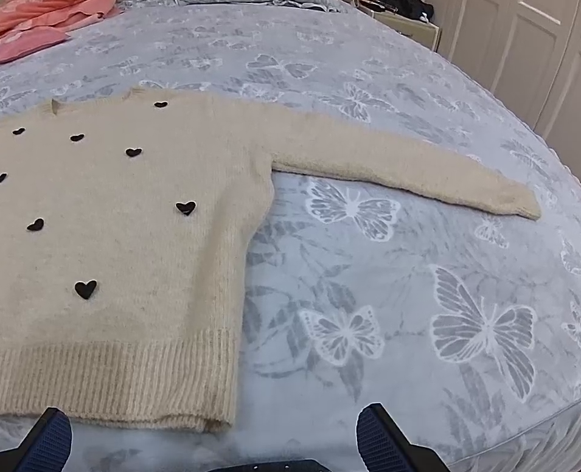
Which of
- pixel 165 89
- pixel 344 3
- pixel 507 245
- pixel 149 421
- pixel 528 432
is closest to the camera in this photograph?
pixel 149 421

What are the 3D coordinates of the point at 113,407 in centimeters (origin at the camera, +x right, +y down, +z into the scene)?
(-12.0, 11.7, 22.0)

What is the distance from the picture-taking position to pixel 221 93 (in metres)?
0.610

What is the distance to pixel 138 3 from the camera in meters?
1.227

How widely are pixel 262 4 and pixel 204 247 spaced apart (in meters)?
1.377

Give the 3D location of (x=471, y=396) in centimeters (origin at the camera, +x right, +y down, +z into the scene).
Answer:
(16.5, 12.9, 28.3)

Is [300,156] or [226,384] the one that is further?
[300,156]

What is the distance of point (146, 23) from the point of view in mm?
1022

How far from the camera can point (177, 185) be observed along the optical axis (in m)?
0.395

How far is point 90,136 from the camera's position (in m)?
0.463

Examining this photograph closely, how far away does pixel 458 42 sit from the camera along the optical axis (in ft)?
6.001

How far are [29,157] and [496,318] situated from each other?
0.603 metres

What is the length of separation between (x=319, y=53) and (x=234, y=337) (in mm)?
812

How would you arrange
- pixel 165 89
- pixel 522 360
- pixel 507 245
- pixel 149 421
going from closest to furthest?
pixel 149 421, pixel 522 360, pixel 507 245, pixel 165 89

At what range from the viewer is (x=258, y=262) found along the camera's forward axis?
34.8 cm

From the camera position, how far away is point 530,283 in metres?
0.401

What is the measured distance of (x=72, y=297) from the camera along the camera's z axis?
27.7 cm

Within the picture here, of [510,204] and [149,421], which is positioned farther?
[510,204]

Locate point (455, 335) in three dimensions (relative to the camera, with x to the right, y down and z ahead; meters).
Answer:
(0.160, 0.085, 0.324)

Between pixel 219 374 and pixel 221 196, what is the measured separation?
20.2cm

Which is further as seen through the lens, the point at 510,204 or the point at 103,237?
the point at 510,204

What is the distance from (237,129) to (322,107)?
0.597 feet

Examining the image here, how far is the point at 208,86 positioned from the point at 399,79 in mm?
454
